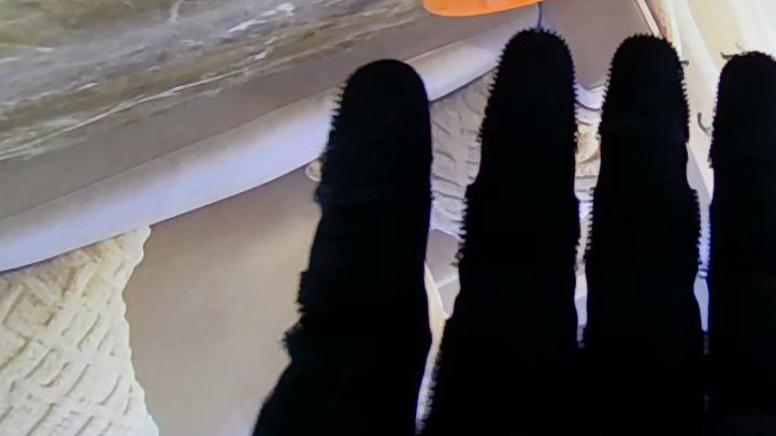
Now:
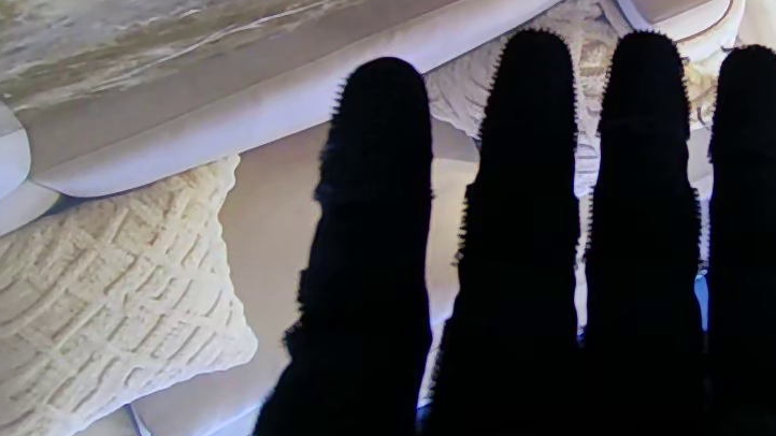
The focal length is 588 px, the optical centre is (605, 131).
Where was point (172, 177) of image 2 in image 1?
[74, 252]
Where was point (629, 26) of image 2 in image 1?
hidden
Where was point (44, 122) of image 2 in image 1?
out of view
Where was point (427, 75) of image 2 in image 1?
hidden
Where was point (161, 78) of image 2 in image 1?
[69, 147]
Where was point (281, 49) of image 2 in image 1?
[201, 116]
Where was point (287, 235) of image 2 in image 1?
[198, 313]
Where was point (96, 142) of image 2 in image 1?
out of view
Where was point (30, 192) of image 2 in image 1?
out of view
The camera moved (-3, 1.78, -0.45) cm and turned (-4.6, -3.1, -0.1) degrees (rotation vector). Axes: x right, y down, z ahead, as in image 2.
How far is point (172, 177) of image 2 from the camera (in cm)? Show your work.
In image 1: (74, 252)
Lens distortion: too large to triangulate
Depth by eye ≈ 49.6 cm
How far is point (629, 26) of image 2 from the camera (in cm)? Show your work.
In image 1: hidden, so can't triangulate
Depth by eye ≈ 54.1 cm
